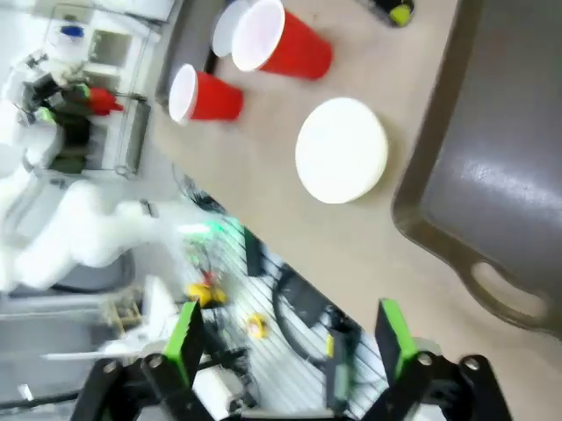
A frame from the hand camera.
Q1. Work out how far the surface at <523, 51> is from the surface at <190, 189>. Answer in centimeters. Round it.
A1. I'd say 86 centimetres.

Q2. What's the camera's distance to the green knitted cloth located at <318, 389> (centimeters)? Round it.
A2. I can't tell, because I don't see any green knitted cloth.

